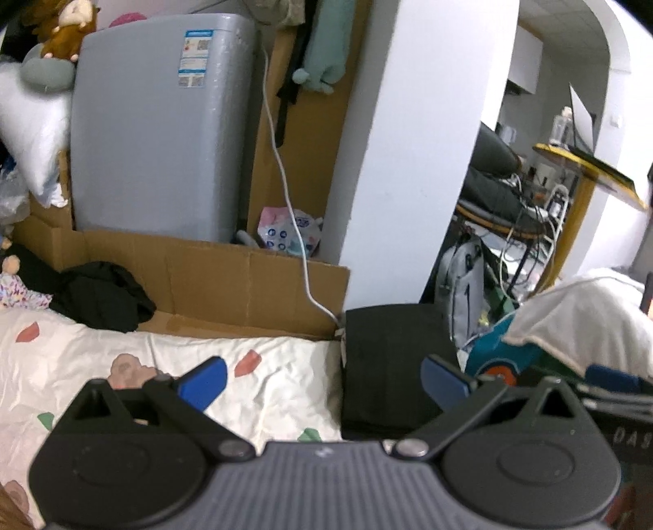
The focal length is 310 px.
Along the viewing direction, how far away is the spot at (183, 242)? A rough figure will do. The spot at (183, 242) sits about 26 inches away.
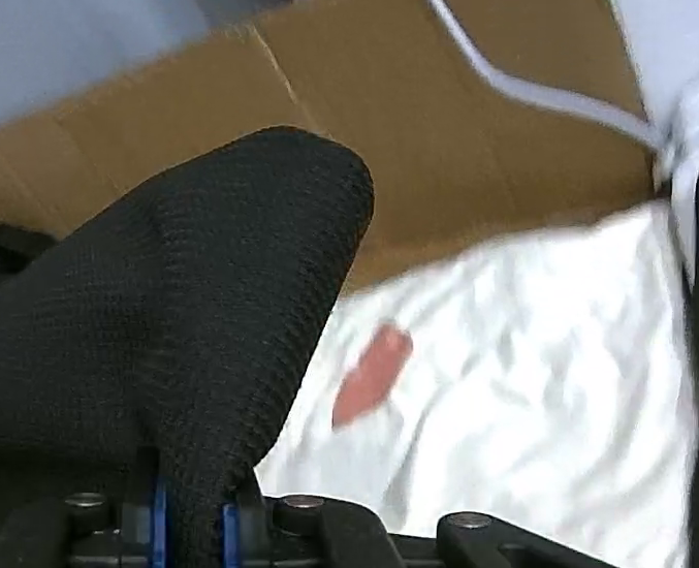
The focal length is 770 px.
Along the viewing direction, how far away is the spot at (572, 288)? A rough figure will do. The spot at (572, 288) sits about 19 inches away.
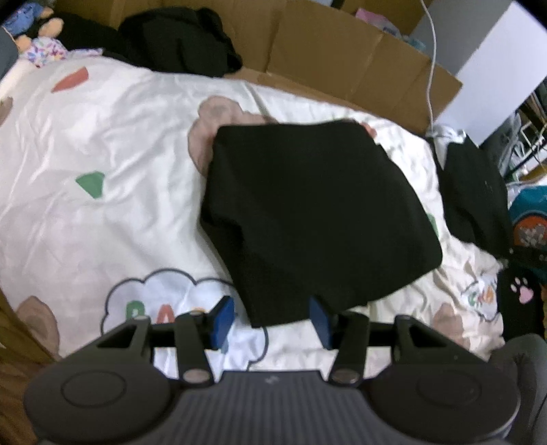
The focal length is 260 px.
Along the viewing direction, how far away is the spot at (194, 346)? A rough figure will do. The spot at (194, 346) sits about 3 inches away.
